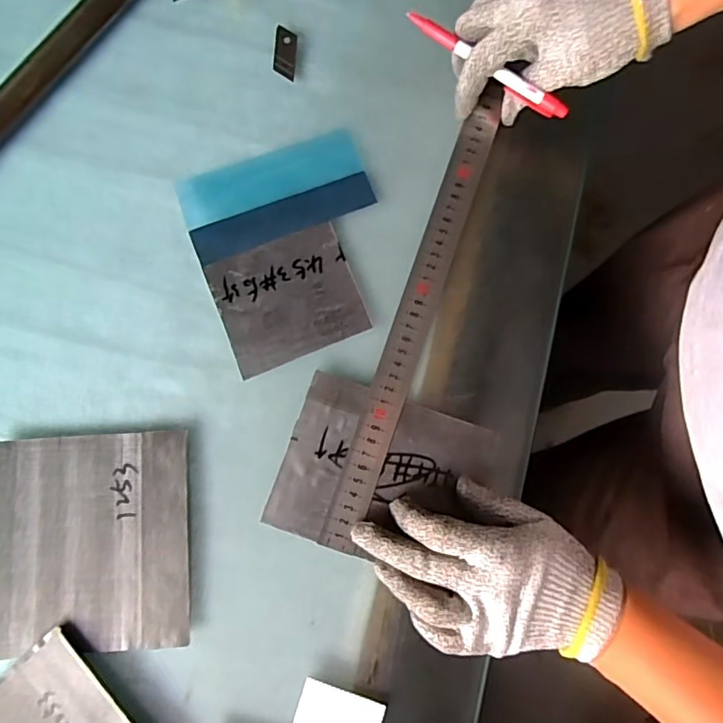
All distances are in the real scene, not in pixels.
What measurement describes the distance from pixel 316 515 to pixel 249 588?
69 mm

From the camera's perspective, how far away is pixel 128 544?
0.355m

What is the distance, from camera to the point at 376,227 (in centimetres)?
40.3

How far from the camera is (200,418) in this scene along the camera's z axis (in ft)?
1.231

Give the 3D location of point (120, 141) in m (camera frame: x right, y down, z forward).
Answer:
(-0.197, -0.179, 0.413)

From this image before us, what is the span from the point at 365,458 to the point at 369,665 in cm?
13.9

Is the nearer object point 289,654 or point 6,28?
point 289,654

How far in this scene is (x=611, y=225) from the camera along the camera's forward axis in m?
1.273

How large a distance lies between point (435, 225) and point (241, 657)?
34.2 cm

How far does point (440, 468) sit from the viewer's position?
1.229 ft

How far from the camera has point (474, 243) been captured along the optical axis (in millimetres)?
401

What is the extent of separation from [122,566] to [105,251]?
0.770 ft

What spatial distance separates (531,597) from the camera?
32.6cm

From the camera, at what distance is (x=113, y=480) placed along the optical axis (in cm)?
36.2

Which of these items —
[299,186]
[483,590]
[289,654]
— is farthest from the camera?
[299,186]

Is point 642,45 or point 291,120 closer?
point 642,45

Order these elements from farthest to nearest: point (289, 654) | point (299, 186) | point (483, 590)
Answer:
point (299, 186) > point (289, 654) > point (483, 590)

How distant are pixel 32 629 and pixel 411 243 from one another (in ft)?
1.251

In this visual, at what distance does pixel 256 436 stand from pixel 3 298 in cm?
22.3

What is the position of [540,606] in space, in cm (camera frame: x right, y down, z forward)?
(11.5, 15.8, 33.3)

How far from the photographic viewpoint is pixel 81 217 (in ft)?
1.317

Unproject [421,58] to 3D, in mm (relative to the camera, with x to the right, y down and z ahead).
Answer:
(49, -251, 422)
